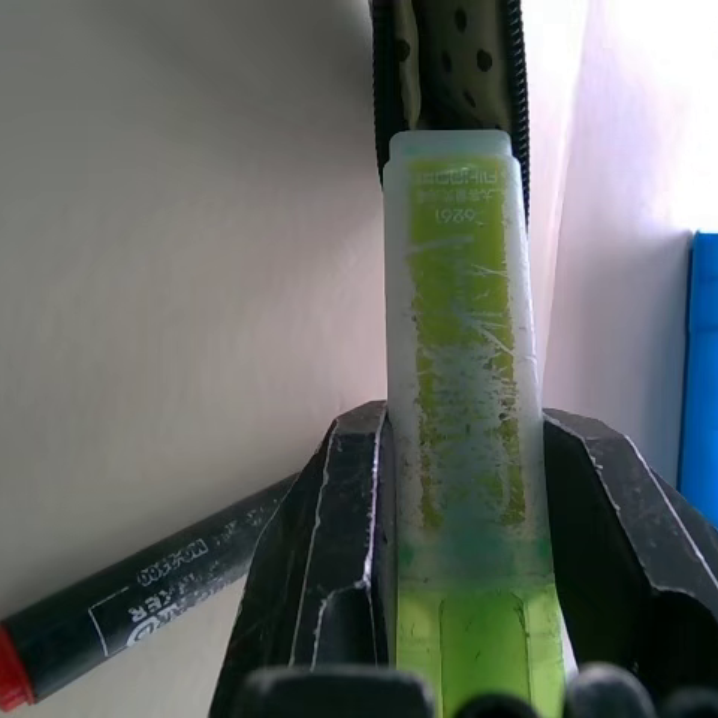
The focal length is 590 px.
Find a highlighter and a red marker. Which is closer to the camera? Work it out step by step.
Highlighter: pixel (464, 361), depth ≈ 8.8 cm
Red marker: pixel (141, 591), depth ≈ 13.0 cm
Comparison: 8.8 < 13.0
Closer: highlighter
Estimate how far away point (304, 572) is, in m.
0.06
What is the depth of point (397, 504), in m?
0.08
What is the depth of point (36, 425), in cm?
12.4
